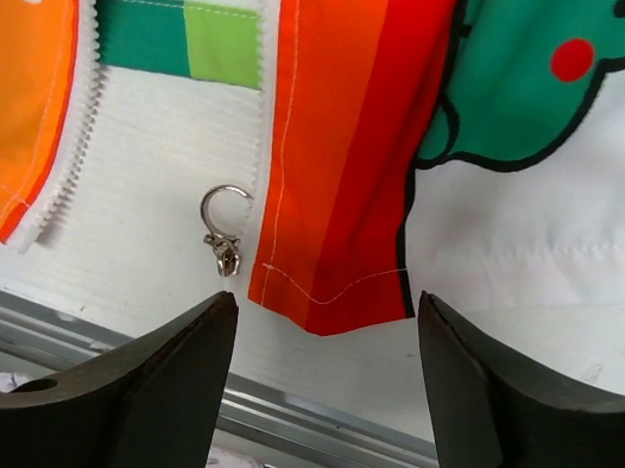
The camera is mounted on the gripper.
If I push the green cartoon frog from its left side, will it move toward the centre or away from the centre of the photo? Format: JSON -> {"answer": "away from the centre"}
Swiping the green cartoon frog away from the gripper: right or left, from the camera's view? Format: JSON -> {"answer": "right"}
